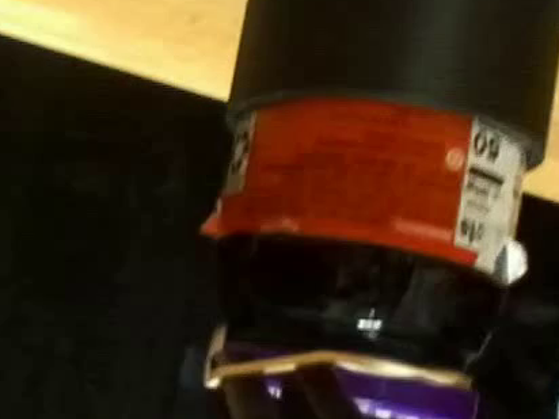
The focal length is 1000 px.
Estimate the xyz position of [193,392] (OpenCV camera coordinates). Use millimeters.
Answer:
(-65, 138, 746)

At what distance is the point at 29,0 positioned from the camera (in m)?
0.393

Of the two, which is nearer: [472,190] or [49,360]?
[472,190]

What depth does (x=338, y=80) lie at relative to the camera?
0.234 m

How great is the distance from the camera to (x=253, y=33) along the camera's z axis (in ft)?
0.837

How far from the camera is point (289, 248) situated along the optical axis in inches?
9.11

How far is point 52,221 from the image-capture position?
2.311ft

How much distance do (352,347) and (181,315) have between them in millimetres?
527

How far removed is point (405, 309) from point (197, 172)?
0.542m

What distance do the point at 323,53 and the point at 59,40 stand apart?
22.9 cm

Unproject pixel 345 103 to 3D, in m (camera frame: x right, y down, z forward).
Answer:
(0.014, -0.024, 0.235)

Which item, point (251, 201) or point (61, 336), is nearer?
point (251, 201)

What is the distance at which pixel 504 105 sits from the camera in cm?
24.2

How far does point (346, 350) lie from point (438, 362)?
0.023m

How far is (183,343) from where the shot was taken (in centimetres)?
74.6

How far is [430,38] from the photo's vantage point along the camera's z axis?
23.5cm

